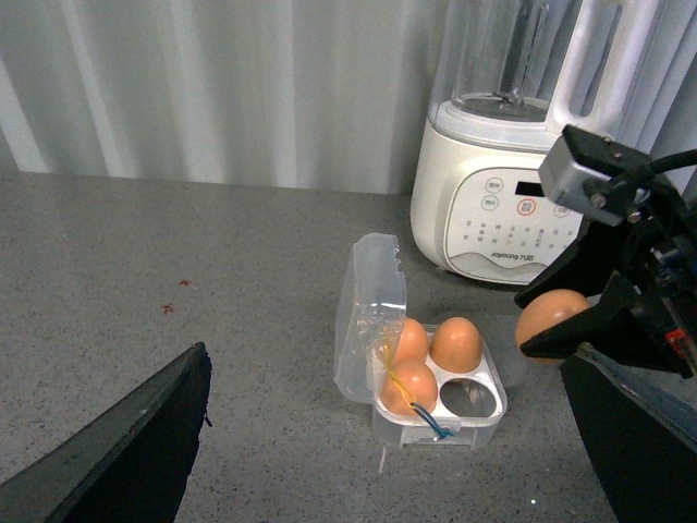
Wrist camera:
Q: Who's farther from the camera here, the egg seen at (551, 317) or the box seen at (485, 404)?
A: box
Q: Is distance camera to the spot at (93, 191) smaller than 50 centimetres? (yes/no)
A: no
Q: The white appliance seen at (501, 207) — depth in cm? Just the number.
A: 43.8
